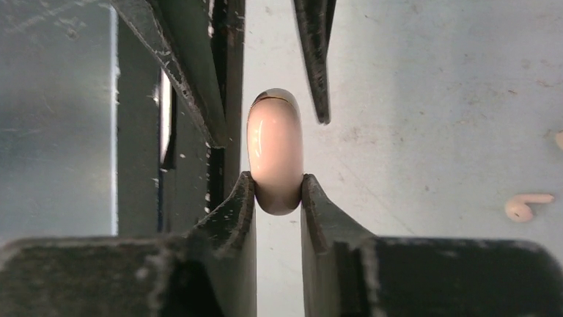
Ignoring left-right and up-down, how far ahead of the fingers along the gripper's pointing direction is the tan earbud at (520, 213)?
0.8 inches.
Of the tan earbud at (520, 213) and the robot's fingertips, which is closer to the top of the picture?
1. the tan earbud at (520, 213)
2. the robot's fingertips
2.
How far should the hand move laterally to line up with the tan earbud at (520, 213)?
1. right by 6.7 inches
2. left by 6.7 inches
1.
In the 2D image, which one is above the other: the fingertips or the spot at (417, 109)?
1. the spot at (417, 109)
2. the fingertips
1.
